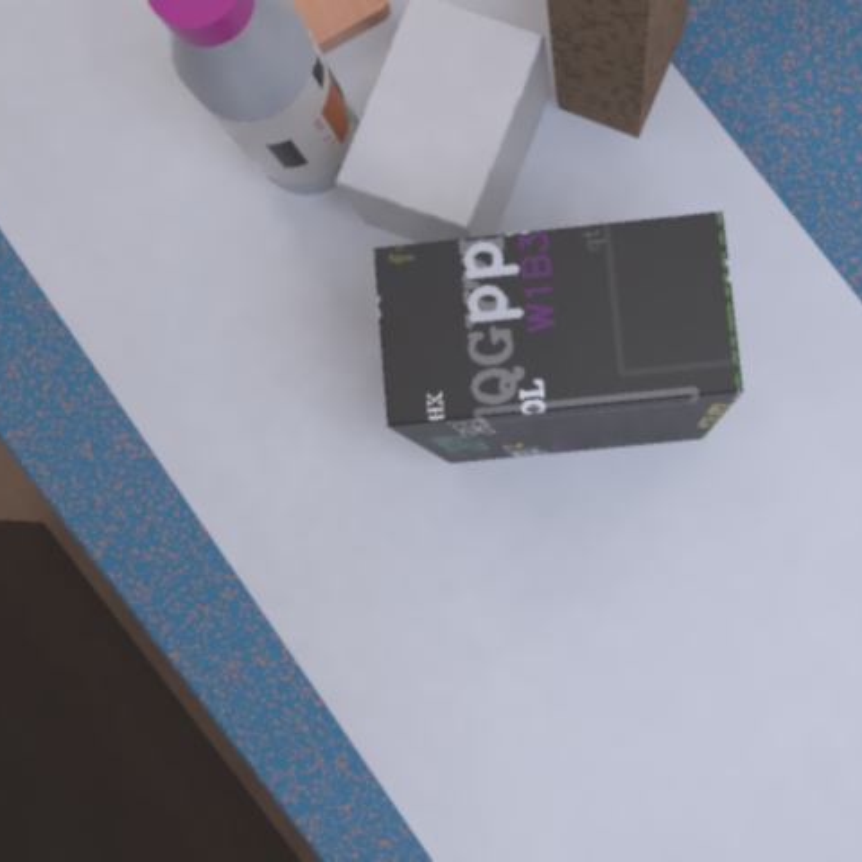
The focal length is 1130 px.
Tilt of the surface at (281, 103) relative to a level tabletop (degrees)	90°
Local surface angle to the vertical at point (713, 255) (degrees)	90°
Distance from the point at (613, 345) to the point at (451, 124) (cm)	13.8 cm
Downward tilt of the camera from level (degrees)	79°
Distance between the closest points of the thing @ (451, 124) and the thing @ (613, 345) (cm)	2.7 cm
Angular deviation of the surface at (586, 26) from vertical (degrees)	0°
